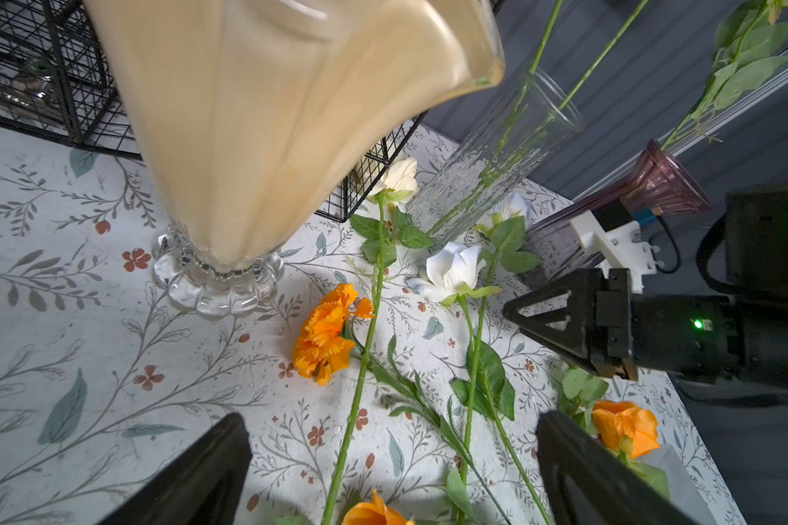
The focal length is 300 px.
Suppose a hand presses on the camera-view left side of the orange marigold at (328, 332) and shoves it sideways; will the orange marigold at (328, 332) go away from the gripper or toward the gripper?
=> Toward the gripper.
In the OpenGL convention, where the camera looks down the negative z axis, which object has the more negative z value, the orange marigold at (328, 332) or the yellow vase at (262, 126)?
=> The orange marigold.
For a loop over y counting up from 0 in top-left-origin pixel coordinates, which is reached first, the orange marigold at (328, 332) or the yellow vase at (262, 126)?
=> The yellow vase.
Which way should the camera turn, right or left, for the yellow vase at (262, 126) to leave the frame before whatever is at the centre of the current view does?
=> Right.
